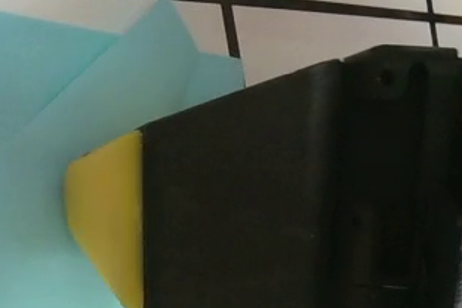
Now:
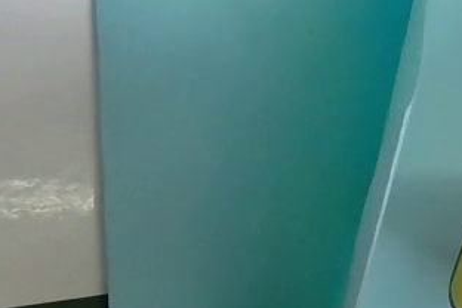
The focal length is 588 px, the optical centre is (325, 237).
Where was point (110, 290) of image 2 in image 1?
out of view
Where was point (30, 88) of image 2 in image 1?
out of view
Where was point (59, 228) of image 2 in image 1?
out of view
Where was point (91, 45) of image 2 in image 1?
out of view
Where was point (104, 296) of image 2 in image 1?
out of view
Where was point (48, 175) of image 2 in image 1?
out of view
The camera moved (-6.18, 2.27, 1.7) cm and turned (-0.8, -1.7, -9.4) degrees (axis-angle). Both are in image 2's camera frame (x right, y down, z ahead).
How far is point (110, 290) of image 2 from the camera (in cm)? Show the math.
Match in image 1: out of view, so can't triangulate
Estimated depth ≈ 9.2 cm
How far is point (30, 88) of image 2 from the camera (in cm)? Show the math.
Match in image 1: out of view, so can't triangulate
Estimated depth ≈ 8.1 cm
